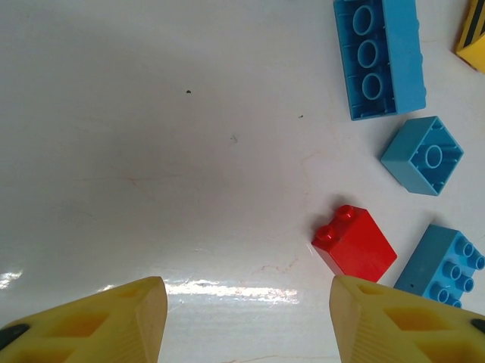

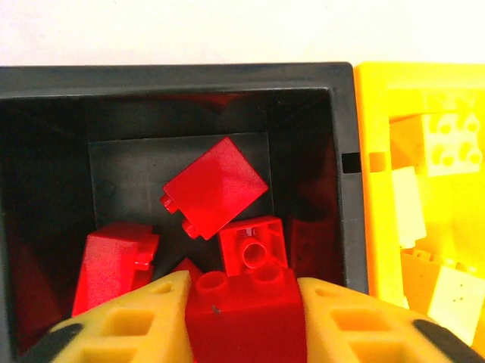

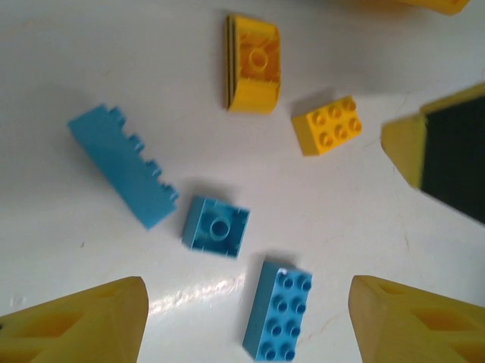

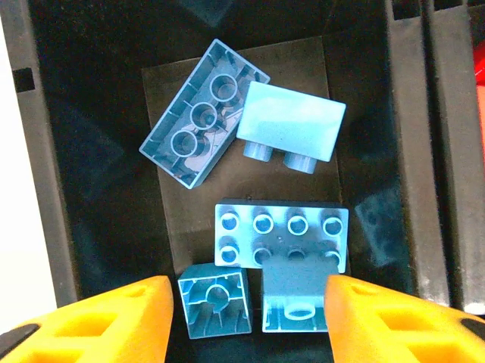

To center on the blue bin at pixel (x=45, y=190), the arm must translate left.
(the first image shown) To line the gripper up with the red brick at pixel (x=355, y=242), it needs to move 2.2 inches right.
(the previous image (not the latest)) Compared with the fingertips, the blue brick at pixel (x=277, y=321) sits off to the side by 0.8 inches right.
